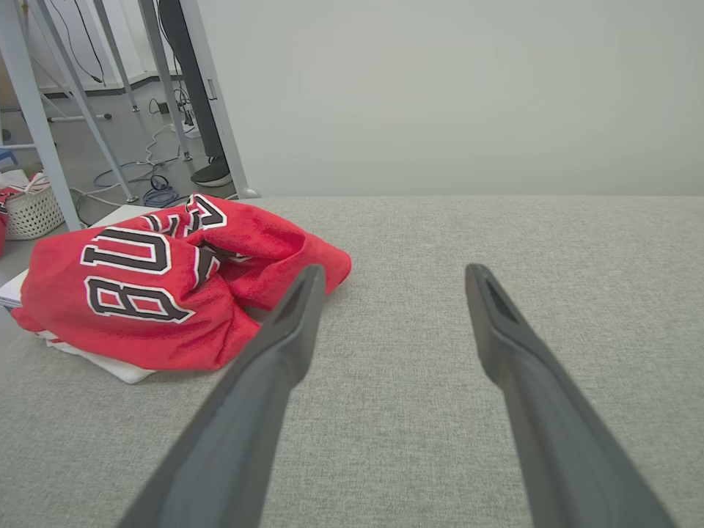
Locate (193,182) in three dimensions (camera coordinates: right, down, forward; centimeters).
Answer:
(-57.8, -30.1, 133.8)

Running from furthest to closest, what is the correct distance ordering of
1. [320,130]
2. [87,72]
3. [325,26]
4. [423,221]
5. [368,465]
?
1. [87,72]
2. [320,130]
3. [325,26]
4. [423,221]
5. [368,465]

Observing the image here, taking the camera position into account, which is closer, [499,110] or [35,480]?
[35,480]

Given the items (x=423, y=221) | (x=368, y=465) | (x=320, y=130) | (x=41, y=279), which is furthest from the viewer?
(x=320, y=130)

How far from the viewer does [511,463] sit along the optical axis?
0.196 meters

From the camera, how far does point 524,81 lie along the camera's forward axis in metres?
0.531

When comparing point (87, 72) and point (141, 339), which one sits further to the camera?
point (87, 72)

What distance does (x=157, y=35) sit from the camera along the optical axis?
1236mm

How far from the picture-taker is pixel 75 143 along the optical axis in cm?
192.8

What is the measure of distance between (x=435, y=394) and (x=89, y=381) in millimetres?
251

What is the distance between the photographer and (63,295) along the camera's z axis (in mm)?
239

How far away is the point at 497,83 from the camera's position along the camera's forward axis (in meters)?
0.541

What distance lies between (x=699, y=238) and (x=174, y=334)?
47.6 cm

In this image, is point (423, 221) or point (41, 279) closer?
point (41, 279)

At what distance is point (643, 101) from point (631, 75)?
50 millimetres

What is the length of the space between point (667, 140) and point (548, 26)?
29.3cm

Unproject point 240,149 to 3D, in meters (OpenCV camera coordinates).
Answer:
(-0.217, -0.224, 0.706)

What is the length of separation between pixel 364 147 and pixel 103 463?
571 mm

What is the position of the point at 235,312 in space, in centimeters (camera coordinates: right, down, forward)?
(-8.4, 3.5, 26.8)

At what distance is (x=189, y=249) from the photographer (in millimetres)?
240

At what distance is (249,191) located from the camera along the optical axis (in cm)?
76.2

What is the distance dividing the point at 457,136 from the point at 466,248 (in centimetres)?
35.0

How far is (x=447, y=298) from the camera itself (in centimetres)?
29.0
